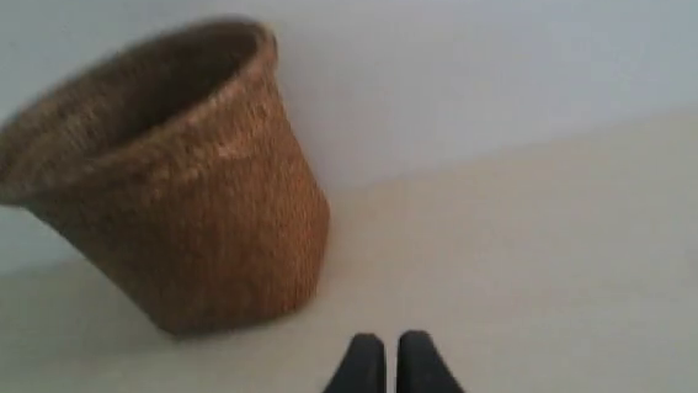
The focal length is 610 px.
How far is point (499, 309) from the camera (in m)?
0.507
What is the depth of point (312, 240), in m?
0.596
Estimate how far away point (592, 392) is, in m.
0.417
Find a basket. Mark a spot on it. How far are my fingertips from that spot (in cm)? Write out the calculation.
Where the fingertips would meet: pixel (389, 376), depth ≈ 12.0 cm
Basket: pixel (160, 159), depth ≈ 43.0 cm
Ahead = object depth − fingertip depth = 43.0 − 12.0 = 31.0 cm
Right of the fingertips ≈ -16.3 cm
Down from the fingertips ≈ -7.1 cm
Distance = √(ahead² + right² + down²) = √(31.0² + (-16.3)² + (-7.1)²) = 35.7 cm
